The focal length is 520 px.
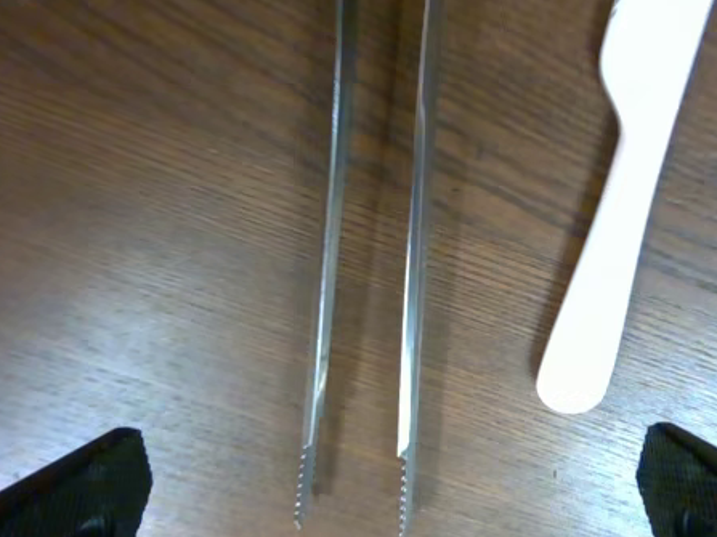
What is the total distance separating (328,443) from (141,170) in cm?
11.7

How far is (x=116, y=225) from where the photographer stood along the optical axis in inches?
6.95

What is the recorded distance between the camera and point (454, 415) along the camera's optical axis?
18.6 centimetres

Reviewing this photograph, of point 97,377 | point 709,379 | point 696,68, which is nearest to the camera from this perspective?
point 696,68

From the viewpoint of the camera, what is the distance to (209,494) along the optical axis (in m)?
0.22

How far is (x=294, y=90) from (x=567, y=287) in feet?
0.33

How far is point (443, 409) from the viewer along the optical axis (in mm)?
185

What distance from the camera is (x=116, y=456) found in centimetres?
8.8

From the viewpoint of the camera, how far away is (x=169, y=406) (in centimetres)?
20.5

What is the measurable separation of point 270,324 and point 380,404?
0.05 meters

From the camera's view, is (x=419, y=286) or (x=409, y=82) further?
(x=419, y=286)

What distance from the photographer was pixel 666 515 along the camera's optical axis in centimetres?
8.3

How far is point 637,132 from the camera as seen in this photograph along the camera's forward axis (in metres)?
0.13

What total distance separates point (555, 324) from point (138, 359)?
0.15 m

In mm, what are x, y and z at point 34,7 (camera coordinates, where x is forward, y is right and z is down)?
(152, -90, -73)

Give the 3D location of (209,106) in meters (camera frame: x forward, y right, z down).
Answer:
(0.155, -0.043, -0.047)

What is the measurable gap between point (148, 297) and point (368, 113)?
10.0cm

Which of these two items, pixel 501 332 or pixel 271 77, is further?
pixel 501 332

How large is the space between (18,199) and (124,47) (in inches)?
2.60

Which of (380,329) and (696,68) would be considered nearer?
(696,68)

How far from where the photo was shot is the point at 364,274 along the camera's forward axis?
0.551ft

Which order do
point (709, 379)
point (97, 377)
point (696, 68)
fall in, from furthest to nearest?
1. point (97, 377)
2. point (709, 379)
3. point (696, 68)

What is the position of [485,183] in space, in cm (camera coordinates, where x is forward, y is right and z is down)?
(15.0, 3.7, -2.5)
